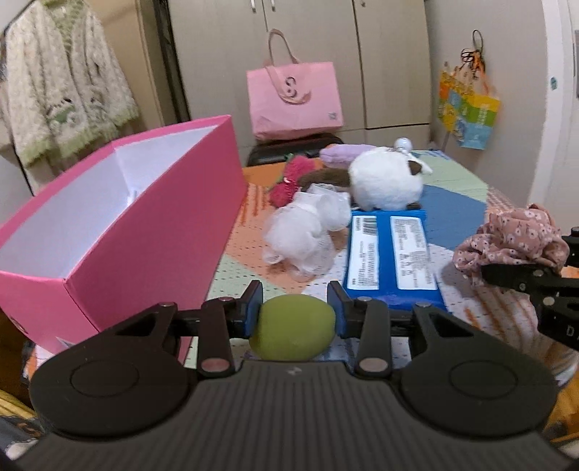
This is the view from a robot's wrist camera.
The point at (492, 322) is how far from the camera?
About 5.9 in from the camera.

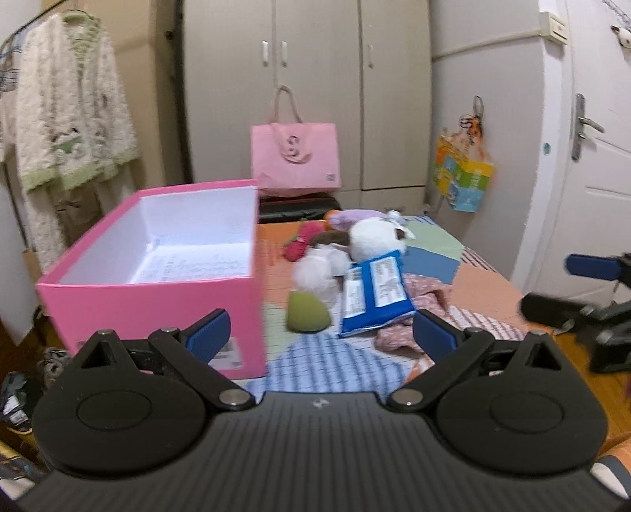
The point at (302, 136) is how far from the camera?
About 40.2 in from the camera.

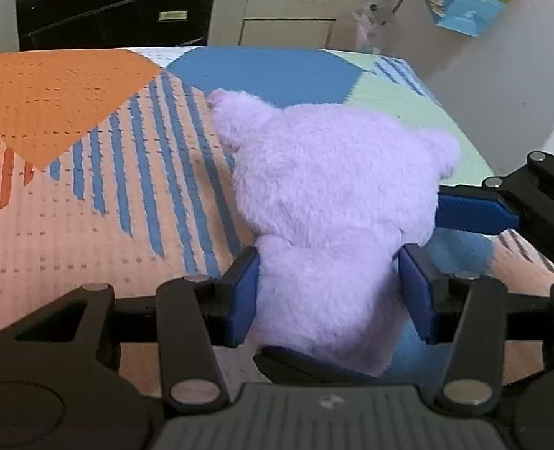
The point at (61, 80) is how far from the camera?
About 10.6 in from the camera.

